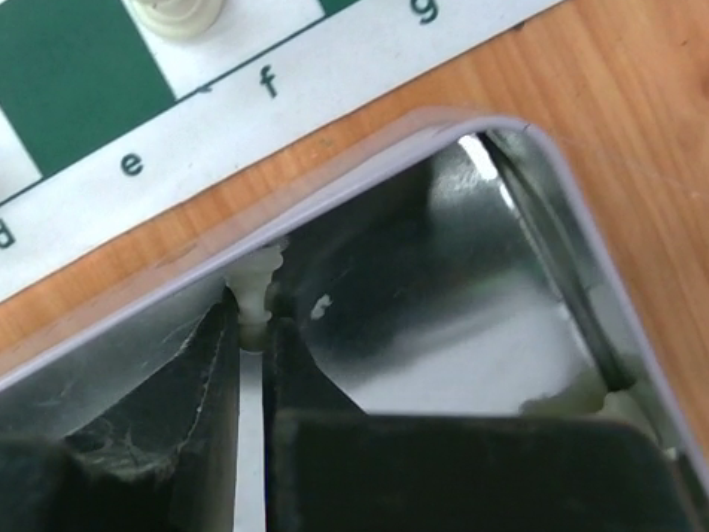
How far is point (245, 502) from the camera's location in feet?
0.53

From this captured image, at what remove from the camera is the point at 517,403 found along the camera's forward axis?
165 millimetres

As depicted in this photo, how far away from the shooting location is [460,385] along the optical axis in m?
0.16

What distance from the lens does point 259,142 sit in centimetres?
14.2

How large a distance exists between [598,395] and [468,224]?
0.183 ft

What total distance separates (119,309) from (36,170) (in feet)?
0.13

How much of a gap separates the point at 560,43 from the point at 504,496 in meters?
0.13

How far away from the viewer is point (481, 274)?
0.15 meters

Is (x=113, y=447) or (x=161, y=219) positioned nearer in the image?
(x=113, y=447)

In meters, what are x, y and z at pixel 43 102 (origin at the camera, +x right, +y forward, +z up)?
(-0.070, 0.136, 0.037)

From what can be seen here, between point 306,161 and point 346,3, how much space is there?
35mm

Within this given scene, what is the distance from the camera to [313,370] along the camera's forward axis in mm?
106

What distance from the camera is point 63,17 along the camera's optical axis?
13.1cm

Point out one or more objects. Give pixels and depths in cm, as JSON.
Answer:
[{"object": "shiny tin", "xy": [548, 240], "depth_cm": 15.3}]

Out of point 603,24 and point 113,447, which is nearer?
point 113,447

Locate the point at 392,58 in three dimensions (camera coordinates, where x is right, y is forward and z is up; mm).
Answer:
(8, 139, 45)

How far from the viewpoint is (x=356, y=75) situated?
0.458ft
